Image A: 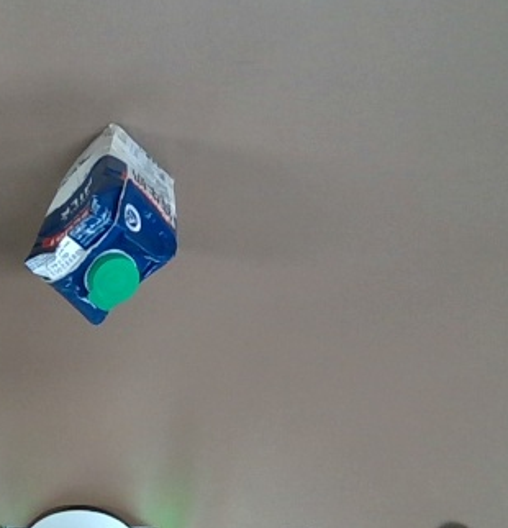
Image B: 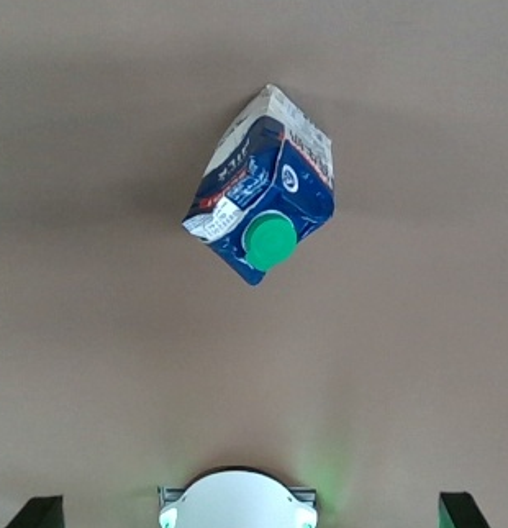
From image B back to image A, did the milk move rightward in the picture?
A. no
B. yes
A.
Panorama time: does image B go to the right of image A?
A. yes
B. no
B.
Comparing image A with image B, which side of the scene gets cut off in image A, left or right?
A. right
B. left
B.
